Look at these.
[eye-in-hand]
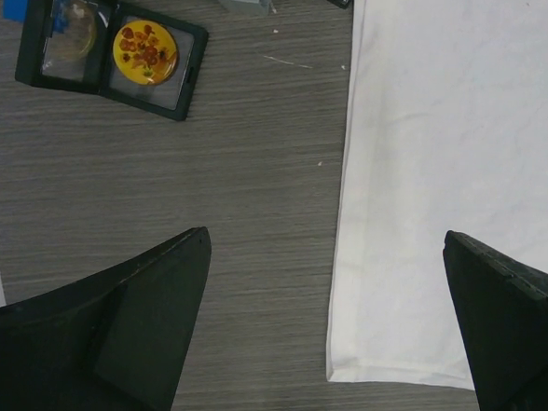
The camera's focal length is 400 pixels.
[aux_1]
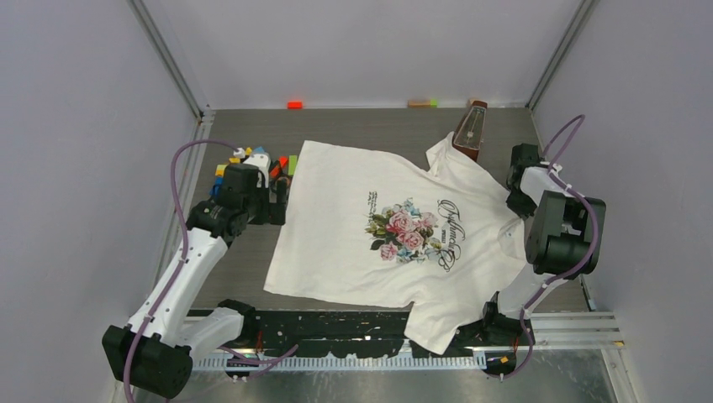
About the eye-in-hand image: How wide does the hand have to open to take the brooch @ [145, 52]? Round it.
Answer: approximately 4 cm
